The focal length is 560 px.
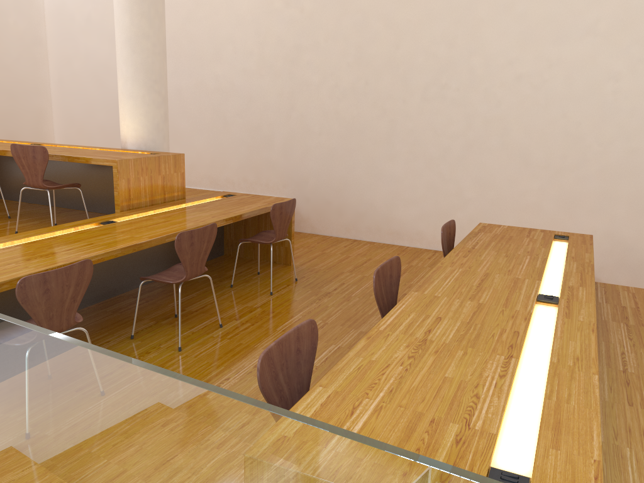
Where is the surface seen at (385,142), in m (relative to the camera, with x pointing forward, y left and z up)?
(5.77, -0.65, 1.02)

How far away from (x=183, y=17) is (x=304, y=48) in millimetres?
1630

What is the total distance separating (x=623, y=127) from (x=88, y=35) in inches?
247

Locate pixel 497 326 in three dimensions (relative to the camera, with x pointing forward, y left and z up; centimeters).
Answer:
(212, -67, -32)

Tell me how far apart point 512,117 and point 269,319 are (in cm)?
308

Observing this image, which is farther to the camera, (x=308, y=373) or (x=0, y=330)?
(x=308, y=373)

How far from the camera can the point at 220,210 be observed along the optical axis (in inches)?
167

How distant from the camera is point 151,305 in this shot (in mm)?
3925

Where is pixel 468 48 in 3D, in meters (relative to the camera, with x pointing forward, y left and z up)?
(5.25, -1.38, 1.81)

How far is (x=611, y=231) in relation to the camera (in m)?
5.04

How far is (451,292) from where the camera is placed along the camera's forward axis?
251 cm

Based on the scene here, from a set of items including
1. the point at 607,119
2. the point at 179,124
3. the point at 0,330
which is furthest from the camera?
the point at 179,124

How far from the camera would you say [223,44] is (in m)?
6.34

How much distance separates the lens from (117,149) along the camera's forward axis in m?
4.82

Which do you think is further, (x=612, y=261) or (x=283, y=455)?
(x=612, y=261)

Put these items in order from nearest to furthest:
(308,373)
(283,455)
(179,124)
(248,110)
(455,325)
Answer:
(283,455)
(308,373)
(455,325)
(248,110)
(179,124)

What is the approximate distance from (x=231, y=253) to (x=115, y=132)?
10.2ft

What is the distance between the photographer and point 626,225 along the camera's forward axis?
4.98 meters

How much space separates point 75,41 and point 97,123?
107 cm

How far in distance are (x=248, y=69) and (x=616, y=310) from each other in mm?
4588

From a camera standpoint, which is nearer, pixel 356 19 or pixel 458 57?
pixel 458 57

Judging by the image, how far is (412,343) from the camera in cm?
195

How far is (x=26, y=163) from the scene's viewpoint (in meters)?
4.11
